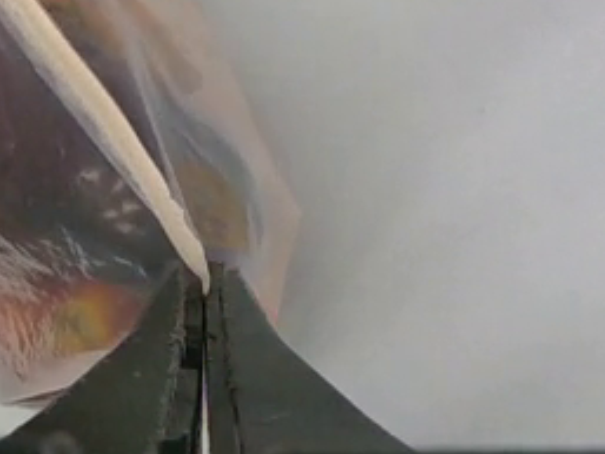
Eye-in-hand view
### Next, the distance between the surface at x=370, y=248 and the surface at x=321, y=318. Measure in meters. Reply in plain English.
The distance of the surface at x=370, y=248 from the surface at x=321, y=318 is about 0.035 m.

### depth from camera for the surface at x=370, y=248
Measure in meters. Reply in plain English.
The surface at x=370, y=248 sits 0.381 m from the camera.

### Tell me how far it is between the surface at x=530, y=285 and the surface at x=486, y=323. Measure in meters. Reply in plain English.
The actual distance between the surface at x=530, y=285 and the surface at x=486, y=323 is close to 0.024 m.

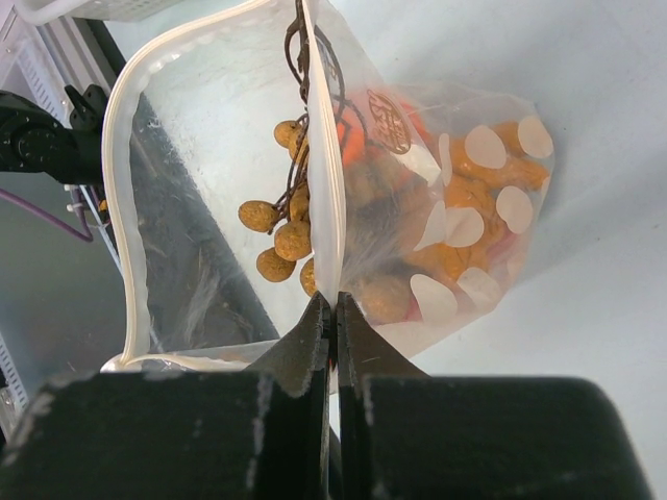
### Next, the distance between the surface at x=73, y=39 and the surface at x=174, y=438. Measure in meters. Reply in plain English.
The distance of the surface at x=73, y=39 from the surface at x=174, y=438 is about 0.668 m.

### depth from camera for the surface at x=174, y=438
Measure in meters. Reply in plain English.
The surface at x=174, y=438 sits 0.032 m from the camera.

### Tell me how far it is between the surface at x=547, y=335 and the surface at x=32, y=244. Measure in meters. Reply in plain English.
The actual distance between the surface at x=547, y=335 and the surface at x=32, y=244 is close to 0.713 m.

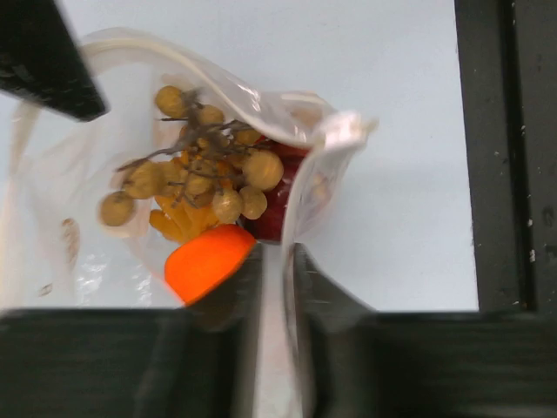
### Next, the distance between the surface at x=468, y=309 and the surface at x=198, y=335. Measure in meters. Reply in plain English.
The distance of the surface at x=468, y=309 from the surface at x=198, y=335 is about 0.317 m.

### depth from camera for the surface at x=254, y=268
Measure in meters. Reply in plain English.
The surface at x=254, y=268 sits 0.114 m from the camera.

### Tell me how far it is between the surface at x=416, y=70 and the surface at x=254, y=268. Measure in meters. Reply in plain English.
The actual distance between the surface at x=416, y=70 and the surface at x=254, y=268 is close to 0.273 m.

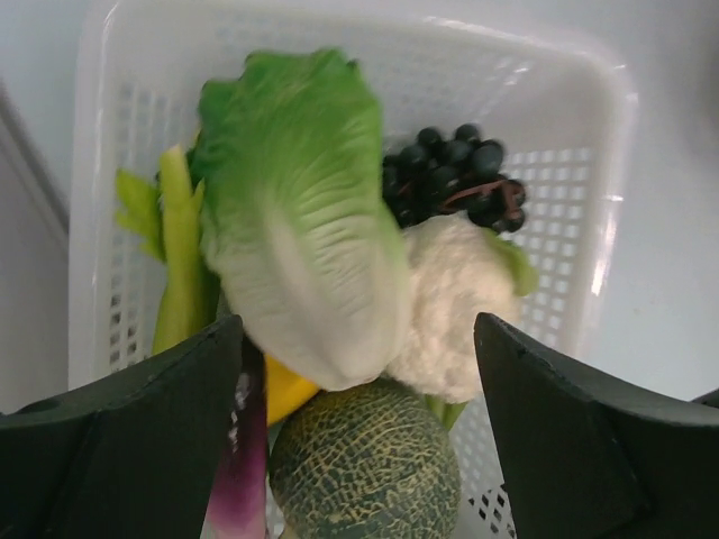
### Next, the distance between the surface at x=120, y=125 and the surface at x=466, y=484. Measure in meters. Reply in plain English.
The distance of the surface at x=120, y=125 from the surface at x=466, y=484 is about 0.295 m.

### depth from camera for the surface at x=178, y=434
Measure in meters. Reply in plain English.
The surface at x=178, y=434 sits 0.096 m from the camera.

### Tell me how far it is between the surface at x=288, y=46 and the surface at x=33, y=304. Measure in meters. Reply in plain English.
The actual distance between the surface at x=288, y=46 and the surface at x=33, y=304 is close to 0.231 m.

